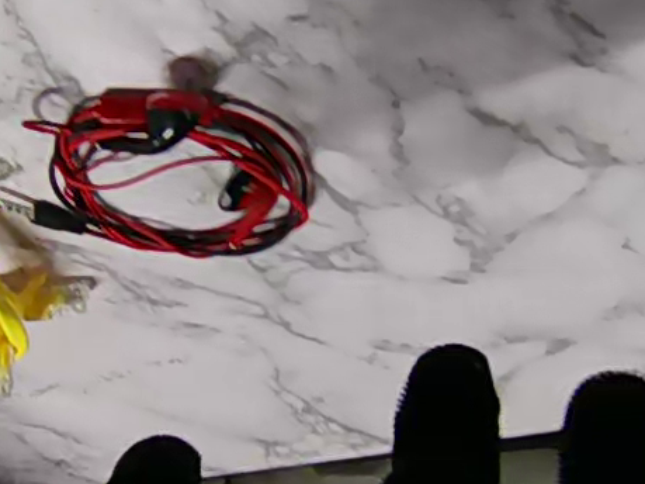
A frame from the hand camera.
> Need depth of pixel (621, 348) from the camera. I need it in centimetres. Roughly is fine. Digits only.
34
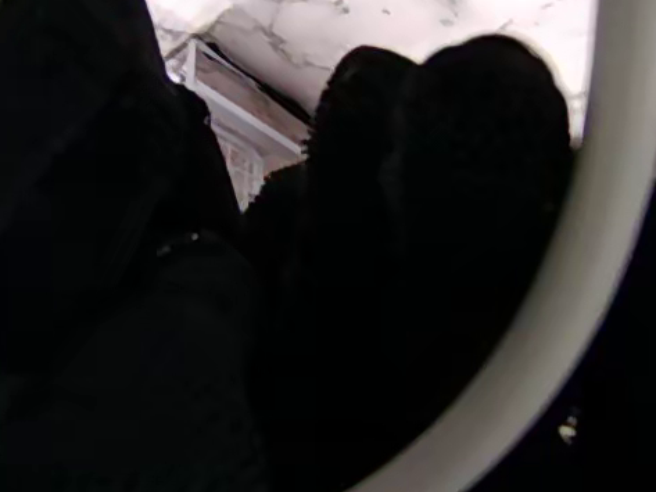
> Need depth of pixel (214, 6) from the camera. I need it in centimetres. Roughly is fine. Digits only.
38
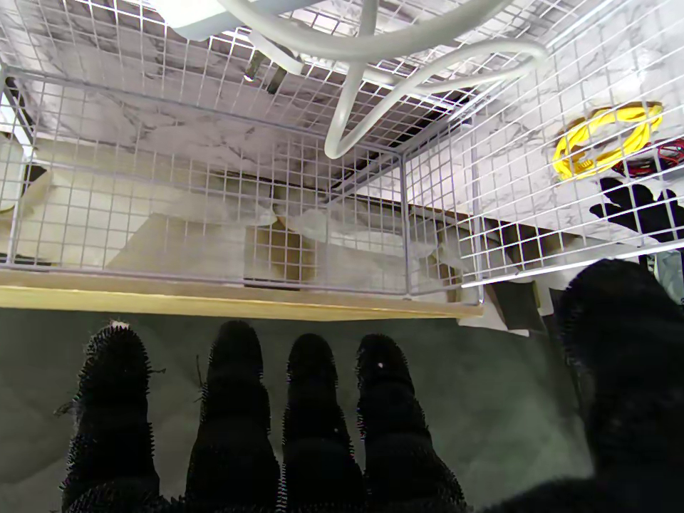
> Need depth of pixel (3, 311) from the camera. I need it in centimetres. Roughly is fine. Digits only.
57
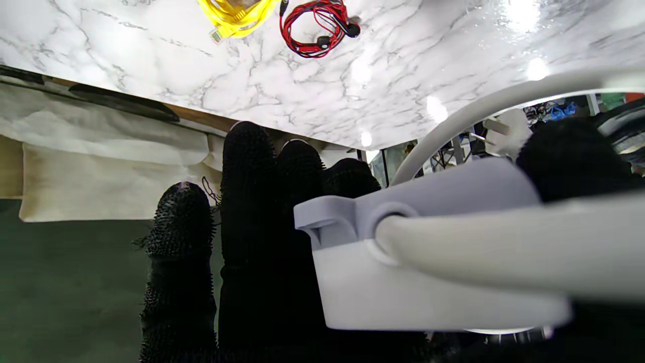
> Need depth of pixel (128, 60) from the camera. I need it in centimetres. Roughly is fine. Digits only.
31
